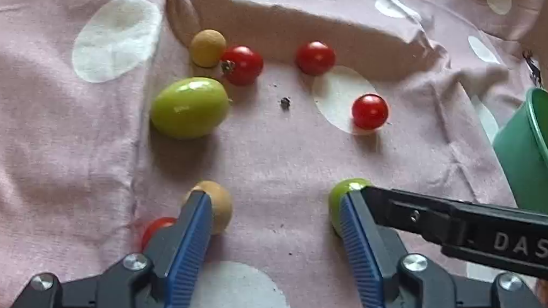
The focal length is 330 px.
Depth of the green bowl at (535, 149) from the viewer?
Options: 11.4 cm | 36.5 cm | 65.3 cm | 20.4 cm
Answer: 20.4 cm
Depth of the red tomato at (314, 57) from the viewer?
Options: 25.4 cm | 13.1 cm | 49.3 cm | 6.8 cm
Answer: 25.4 cm
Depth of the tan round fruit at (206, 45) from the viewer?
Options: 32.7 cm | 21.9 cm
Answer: 21.9 cm
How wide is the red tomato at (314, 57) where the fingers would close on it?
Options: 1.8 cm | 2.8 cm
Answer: 2.8 cm
